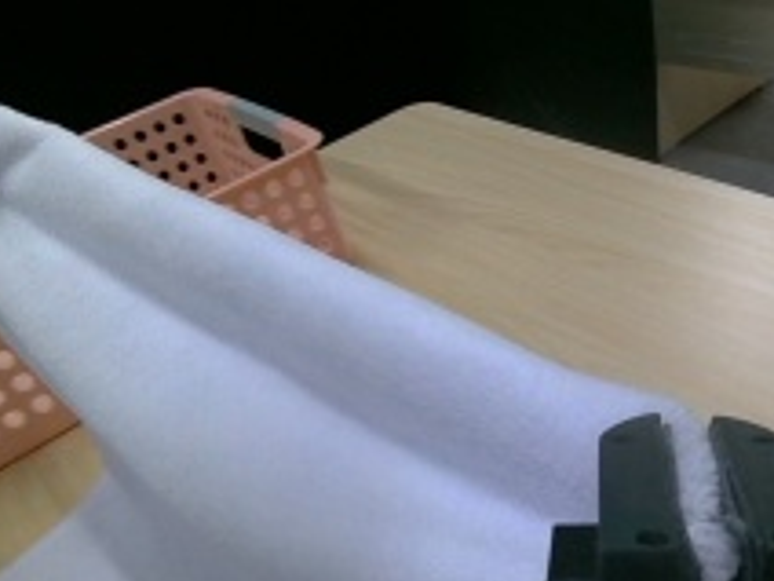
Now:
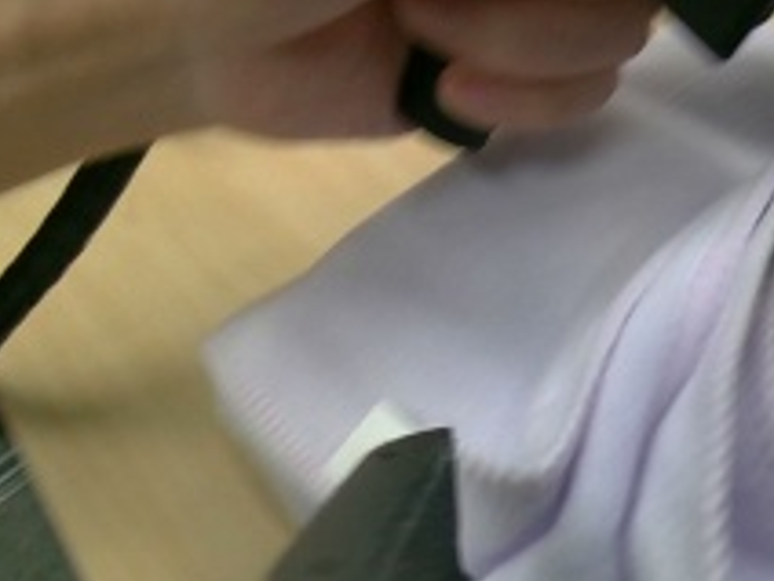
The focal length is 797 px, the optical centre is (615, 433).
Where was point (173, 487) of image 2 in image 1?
out of view
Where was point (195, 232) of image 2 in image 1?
out of view
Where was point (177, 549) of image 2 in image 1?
out of view
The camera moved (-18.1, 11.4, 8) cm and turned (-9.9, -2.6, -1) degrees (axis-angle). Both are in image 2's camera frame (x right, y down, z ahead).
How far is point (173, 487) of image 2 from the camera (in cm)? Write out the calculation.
Same point in image 1: out of view, so can't triangulate
Estimated depth ≈ 21.8 cm
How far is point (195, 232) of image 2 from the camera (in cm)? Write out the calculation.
Same point in image 1: out of view, so can't triangulate
Estimated depth ≈ 29.2 cm
